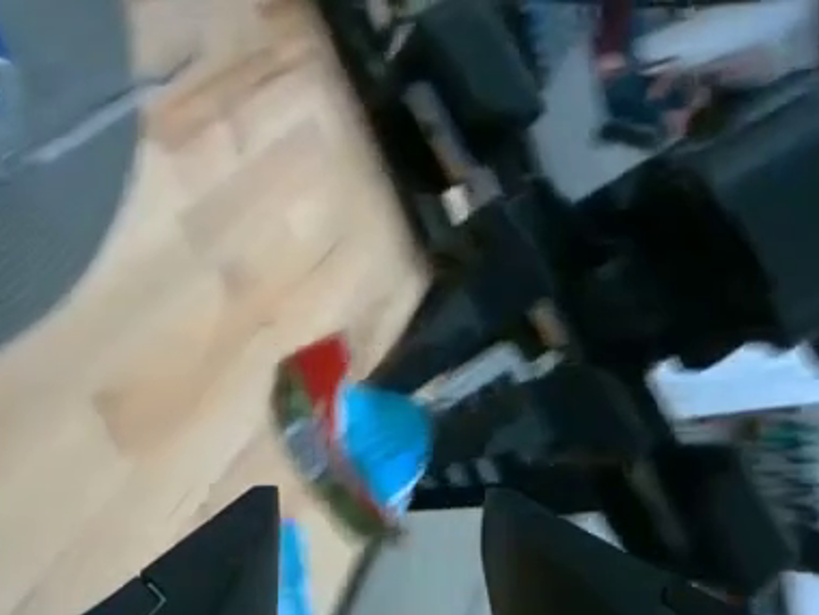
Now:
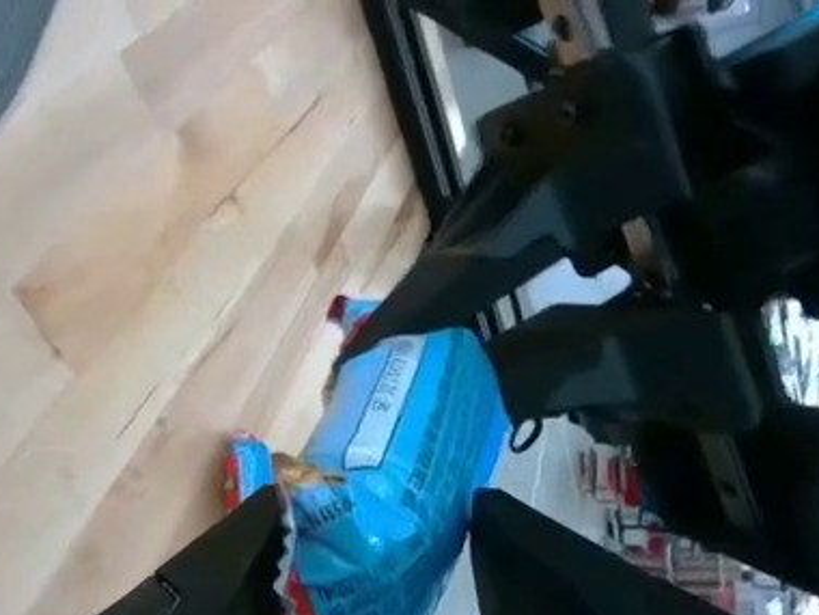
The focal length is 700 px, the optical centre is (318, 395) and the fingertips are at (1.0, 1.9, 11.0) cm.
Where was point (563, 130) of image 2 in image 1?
[469, 255]
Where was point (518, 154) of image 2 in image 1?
[447, 273]
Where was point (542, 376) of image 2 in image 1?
[476, 430]
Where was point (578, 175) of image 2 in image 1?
[481, 284]
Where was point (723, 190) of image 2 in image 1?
[582, 285]
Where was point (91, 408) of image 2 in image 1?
[150, 492]
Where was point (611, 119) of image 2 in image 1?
[491, 246]
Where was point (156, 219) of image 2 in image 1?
[203, 340]
